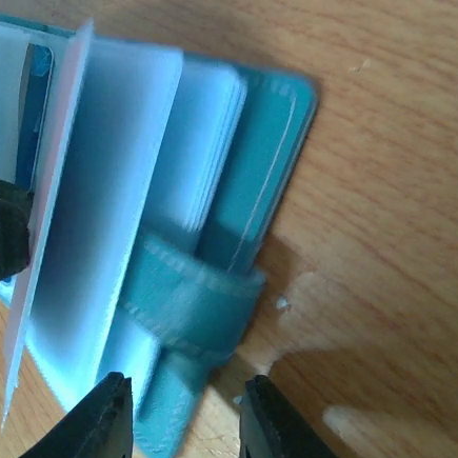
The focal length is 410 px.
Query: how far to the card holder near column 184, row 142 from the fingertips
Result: approximately 0.056 meters
